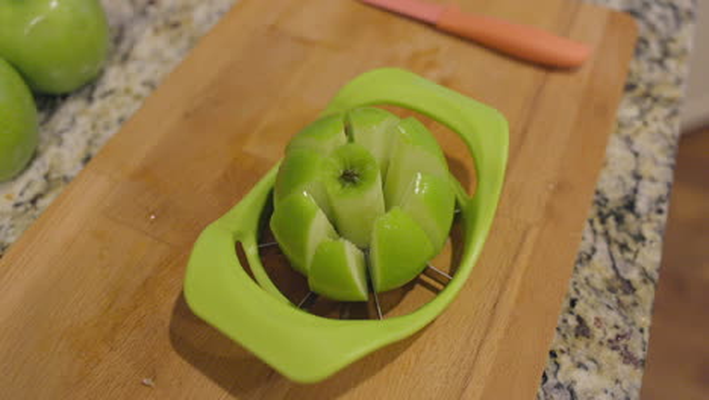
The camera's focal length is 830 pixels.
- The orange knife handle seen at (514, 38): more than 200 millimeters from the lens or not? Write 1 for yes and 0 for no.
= 1
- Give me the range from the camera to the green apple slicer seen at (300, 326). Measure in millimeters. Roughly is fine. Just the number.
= 372
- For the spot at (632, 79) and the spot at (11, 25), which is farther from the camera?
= spot at (632, 79)
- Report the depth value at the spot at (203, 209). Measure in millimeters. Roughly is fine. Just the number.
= 461
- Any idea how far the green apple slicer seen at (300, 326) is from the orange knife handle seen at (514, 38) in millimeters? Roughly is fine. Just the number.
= 246
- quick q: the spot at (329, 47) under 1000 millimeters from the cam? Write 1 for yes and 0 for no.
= 1
